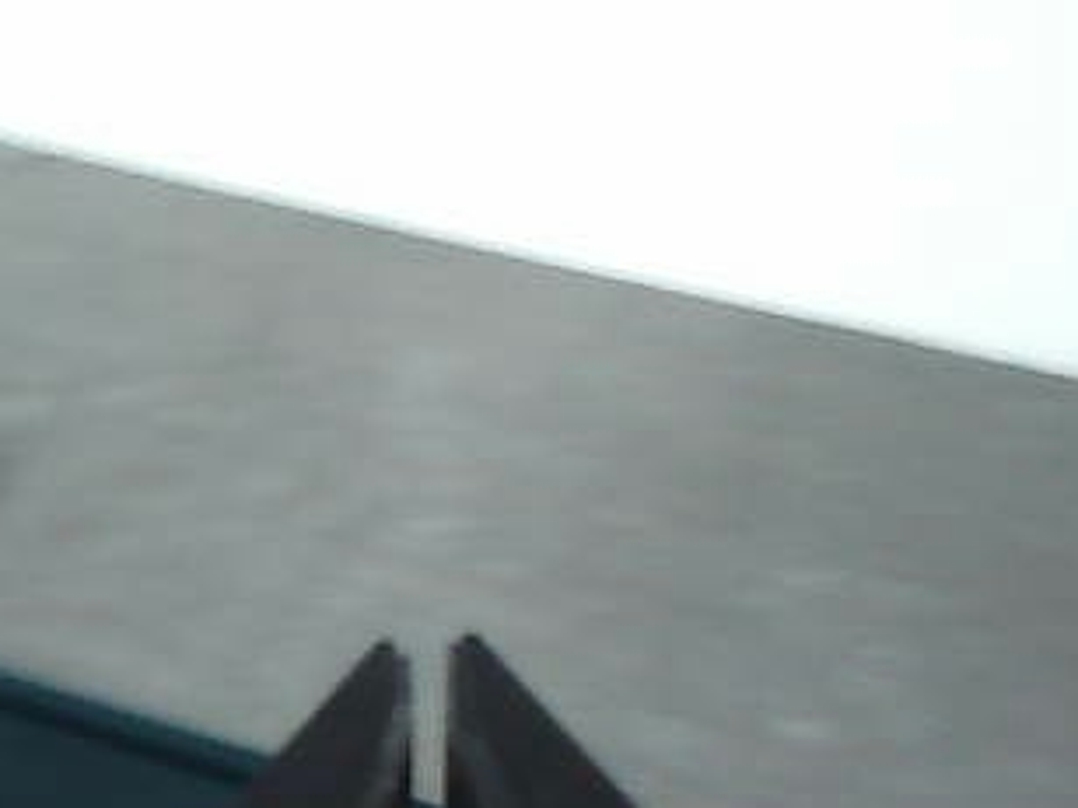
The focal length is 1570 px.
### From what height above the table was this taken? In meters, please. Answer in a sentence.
It's 0.356 meters up.

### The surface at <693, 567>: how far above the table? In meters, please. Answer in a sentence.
It's 0.000 meters up.

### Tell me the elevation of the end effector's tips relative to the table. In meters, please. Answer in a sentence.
The drop is 0.270 meters.

